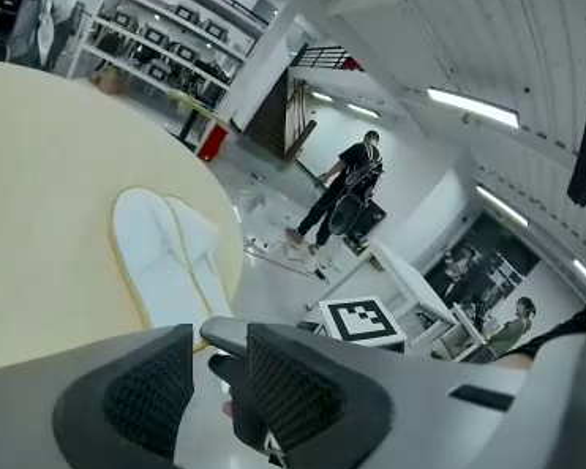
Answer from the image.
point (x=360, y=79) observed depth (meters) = 5.10
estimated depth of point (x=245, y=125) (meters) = 5.15
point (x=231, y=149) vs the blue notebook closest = Blue notebook not found.
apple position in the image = Not in this picture.
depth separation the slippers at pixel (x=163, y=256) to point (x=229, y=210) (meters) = 0.30
